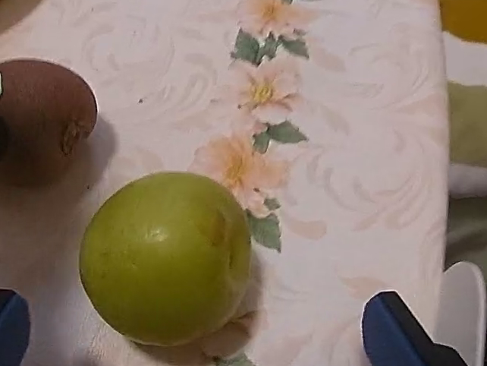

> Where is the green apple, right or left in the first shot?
left
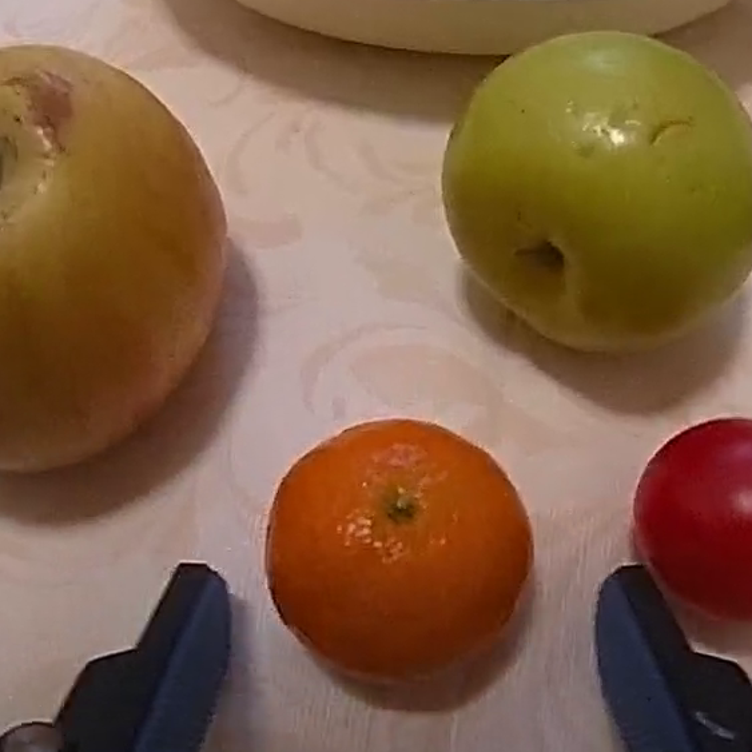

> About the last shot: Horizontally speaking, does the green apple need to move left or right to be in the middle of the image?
left
